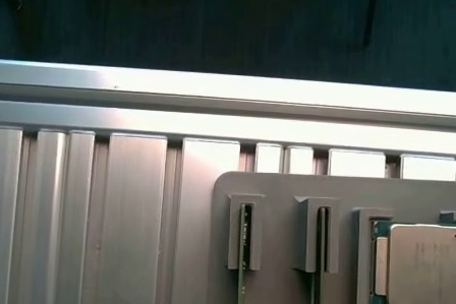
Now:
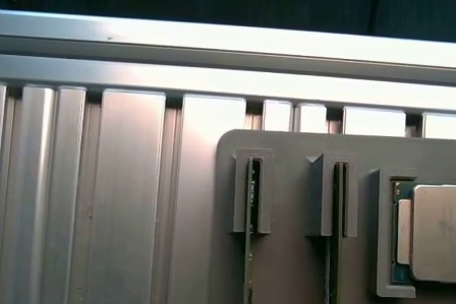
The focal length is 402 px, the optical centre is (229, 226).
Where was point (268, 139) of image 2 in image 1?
[259, 181]
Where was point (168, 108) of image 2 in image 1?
[169, 148]
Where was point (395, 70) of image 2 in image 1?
[376, 115]
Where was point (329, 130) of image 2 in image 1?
[316, 169]
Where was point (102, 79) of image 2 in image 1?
[110, 125]
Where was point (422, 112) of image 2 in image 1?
[401, 154]
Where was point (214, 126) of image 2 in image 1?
[211, 166]
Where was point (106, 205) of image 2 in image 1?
[113, 239]
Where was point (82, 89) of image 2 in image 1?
[92, 134]
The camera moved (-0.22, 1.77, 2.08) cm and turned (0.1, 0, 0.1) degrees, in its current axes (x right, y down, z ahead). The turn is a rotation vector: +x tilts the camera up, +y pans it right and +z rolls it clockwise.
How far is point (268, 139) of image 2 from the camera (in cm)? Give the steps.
In image 1: (259, 181)
Lens distortion: small
With the camera's turn undone = (259, 181) rotated by (-0.1, 0, -0.1) degrees = (259, 182)
Parallax in y = 182 - 139 = 43 px
Pixels from centre = 182 - 226 = -44 px
Depth = (focal length × move down - pixels from centre × move ahead) / parallax = (402 × 1.77 - (-44) × 2.08) / 43 = (711.54 - (-91.52)) / 43 = 803.06 / 43 = 18.7 cm
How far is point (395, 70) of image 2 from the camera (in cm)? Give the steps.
In image 1: (376, 115)
Lens distortion: small
With the camera's turn undone = (376, 115) rotated by (-0.1, 0, -0.1) degrees = (376, 115)
Parallax in y = 115 - 70 = 45 px
Pixels from centre = 115 - 226 = -111 px
Depth = (focal length × move down - pixels from centre × move ahead) / parallax = (402 × 1.77 - (-111) × 2.08) / 45 = (711.54 - (-230.88)) / 45 = 942.42 / 45 = 20.9 cm
